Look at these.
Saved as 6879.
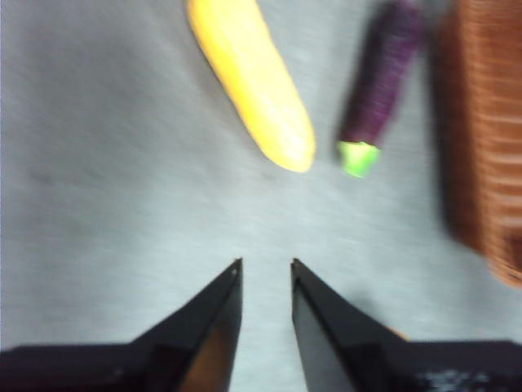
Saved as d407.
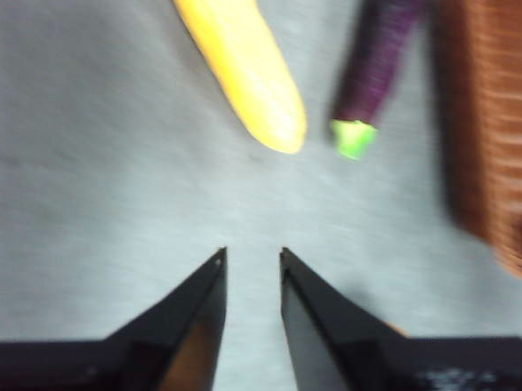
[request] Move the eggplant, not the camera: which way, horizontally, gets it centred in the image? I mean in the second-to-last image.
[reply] left
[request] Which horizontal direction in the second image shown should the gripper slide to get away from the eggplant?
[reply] left
